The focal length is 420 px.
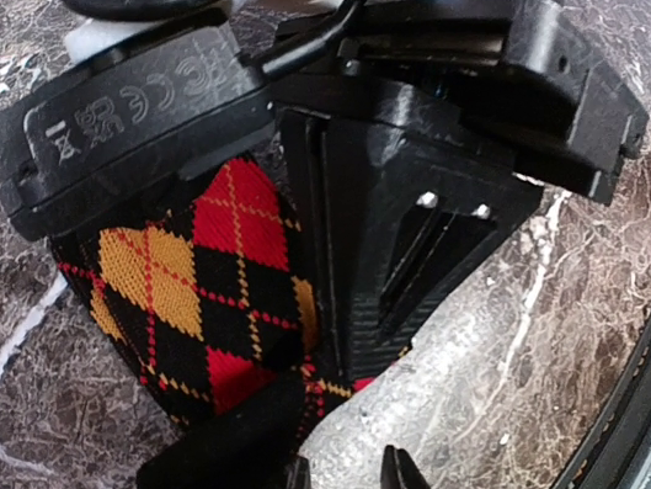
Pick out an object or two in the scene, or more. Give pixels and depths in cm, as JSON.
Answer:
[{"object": "argyle sock", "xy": [188, 281], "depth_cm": 13.8}]

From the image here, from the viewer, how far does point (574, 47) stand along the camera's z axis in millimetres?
58

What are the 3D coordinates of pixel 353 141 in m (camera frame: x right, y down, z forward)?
(0.006, -0.021, 0.084)

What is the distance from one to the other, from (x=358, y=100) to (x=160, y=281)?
9.1cm

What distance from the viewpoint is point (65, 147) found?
0.06 meters

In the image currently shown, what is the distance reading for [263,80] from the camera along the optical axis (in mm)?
68

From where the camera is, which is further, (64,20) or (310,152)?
(64,20)

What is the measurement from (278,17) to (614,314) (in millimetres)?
239

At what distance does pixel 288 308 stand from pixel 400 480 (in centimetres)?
8.1

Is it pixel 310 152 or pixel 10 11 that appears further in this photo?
pixel 10 11

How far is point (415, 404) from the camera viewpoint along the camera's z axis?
0.510ft

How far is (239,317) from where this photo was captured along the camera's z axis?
0.455 ft

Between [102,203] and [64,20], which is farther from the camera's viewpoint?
[64,20]

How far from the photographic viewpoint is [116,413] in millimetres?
127

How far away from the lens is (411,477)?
0.07m

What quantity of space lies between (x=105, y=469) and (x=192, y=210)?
0.325 feet

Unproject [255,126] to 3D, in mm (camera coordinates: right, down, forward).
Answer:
(-12, -20, 70)

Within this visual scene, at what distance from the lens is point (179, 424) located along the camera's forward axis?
0.13 m
